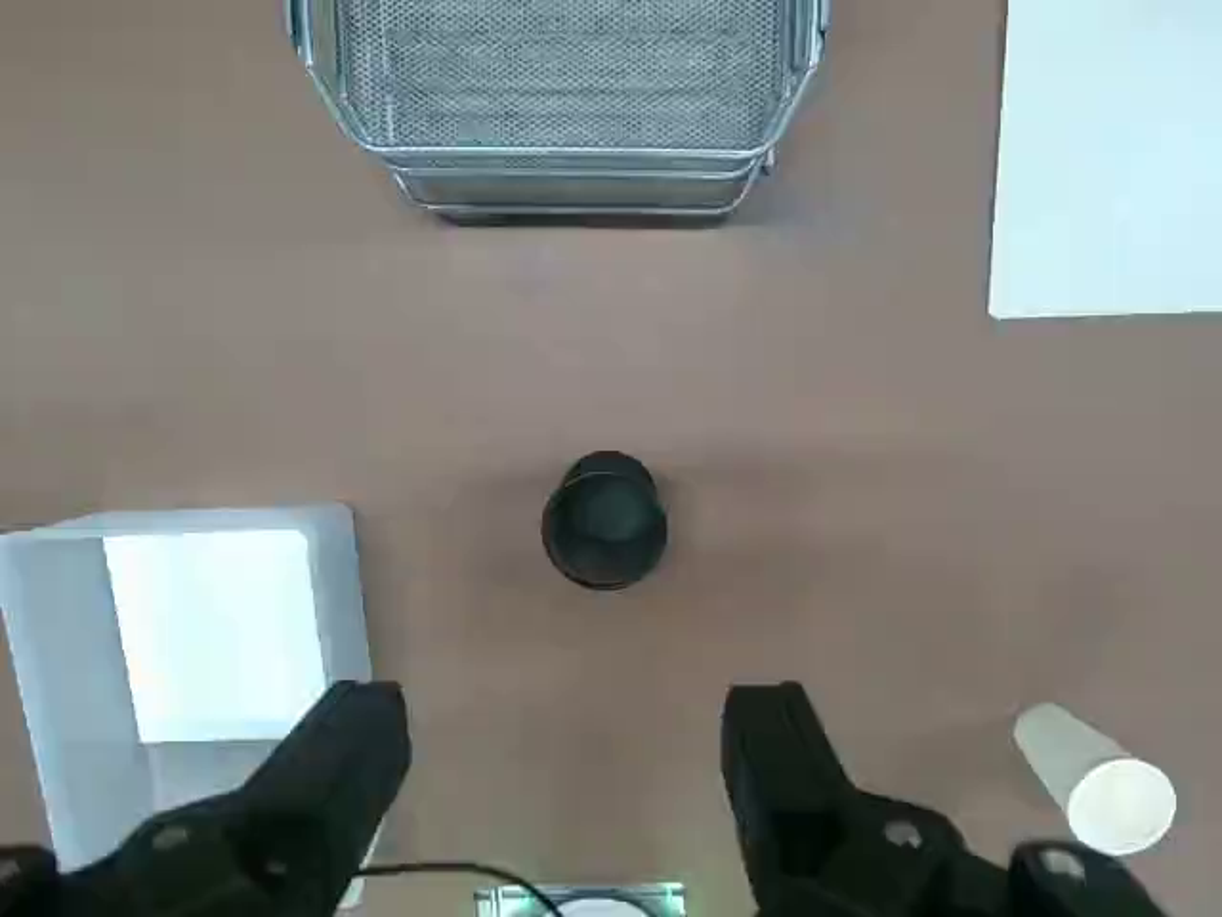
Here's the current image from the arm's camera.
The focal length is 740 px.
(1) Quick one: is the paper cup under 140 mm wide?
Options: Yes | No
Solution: Yes
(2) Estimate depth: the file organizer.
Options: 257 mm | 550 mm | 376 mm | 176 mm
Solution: 550 mm
